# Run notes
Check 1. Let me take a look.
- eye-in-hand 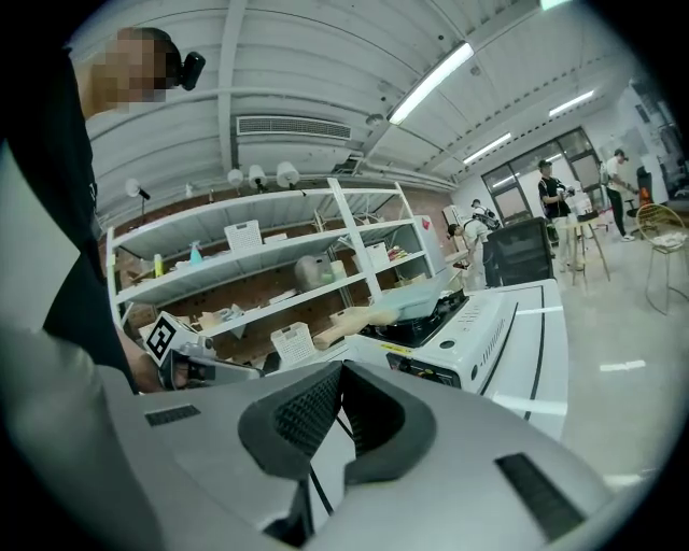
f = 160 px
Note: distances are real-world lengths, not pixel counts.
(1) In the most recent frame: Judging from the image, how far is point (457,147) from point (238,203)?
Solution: 4.09 m
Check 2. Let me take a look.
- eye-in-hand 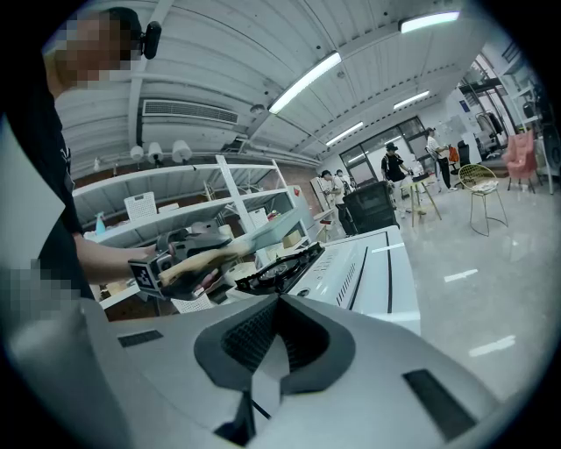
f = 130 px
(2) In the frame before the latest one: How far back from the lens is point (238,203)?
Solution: 1.02 m
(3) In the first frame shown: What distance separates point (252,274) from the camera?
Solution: 1.58 m
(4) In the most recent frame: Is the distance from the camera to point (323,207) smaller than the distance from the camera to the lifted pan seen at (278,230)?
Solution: nope
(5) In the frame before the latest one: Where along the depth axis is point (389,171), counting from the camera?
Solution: 2.55 m
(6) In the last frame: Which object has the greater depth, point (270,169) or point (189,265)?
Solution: point (270,169)
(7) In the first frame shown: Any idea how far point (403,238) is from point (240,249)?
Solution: 1.98 m
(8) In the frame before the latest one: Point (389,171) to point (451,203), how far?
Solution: 3.12 m
